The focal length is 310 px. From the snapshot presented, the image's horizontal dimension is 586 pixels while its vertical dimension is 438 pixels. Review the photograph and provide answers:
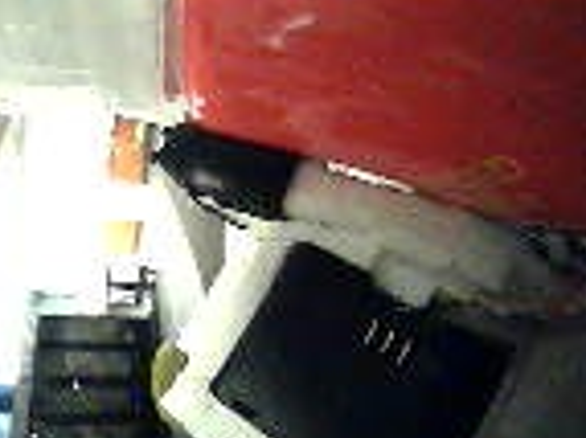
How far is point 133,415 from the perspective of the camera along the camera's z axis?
311.8 cm

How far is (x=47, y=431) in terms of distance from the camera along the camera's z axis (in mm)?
2325

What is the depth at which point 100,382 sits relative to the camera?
306.7 centimetres

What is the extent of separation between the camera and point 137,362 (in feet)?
11.491
